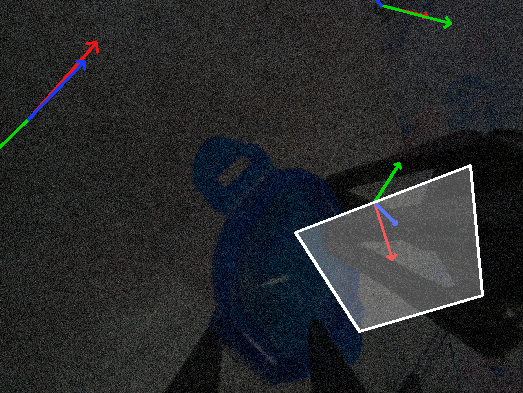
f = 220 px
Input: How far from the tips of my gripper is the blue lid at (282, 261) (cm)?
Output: approximately 2.7 centimeters
